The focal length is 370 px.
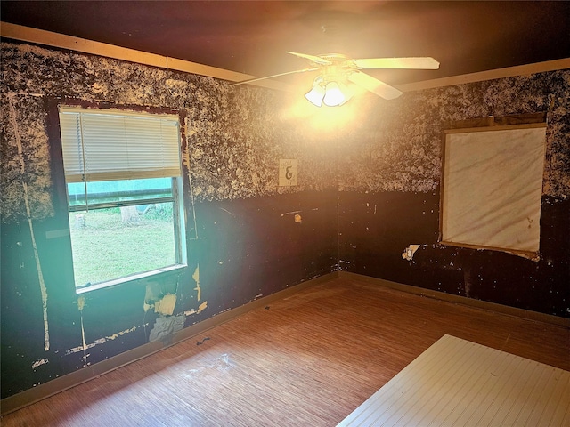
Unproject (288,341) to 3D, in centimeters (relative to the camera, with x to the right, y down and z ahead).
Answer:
(3, 112, 319)

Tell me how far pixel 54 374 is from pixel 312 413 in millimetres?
1766

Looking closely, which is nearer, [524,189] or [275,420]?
[275,420]

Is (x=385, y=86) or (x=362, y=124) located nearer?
(x=385, y=86)

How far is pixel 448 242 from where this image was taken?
156 inches

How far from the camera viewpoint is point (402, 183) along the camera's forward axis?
4188 mm

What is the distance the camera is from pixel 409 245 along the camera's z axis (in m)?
4.24

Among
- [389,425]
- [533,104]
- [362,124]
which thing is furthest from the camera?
[362,124]

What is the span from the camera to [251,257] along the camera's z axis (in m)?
3.83

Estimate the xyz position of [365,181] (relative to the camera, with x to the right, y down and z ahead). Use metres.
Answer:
(0.99, -0.40, 4.51)

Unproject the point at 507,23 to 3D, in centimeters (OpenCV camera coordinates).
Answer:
(137, -117, 225)

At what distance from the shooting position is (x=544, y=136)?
328 centimetres

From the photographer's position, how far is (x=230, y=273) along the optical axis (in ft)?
11.9

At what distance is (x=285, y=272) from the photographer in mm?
4246

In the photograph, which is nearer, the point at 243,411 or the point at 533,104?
the point at 243,411

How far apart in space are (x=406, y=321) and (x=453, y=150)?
1.82m

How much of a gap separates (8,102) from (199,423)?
2251 mm

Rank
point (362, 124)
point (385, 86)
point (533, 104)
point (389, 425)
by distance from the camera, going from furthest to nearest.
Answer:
point (362, 124)
point (533, 104)
point (385, 86)
point (389, 425)

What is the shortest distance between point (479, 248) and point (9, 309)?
4.00 m

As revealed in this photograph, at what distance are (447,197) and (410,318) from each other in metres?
1.35

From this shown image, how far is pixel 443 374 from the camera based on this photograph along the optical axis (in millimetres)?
2605

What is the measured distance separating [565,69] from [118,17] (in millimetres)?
3519

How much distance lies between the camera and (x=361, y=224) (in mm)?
4617
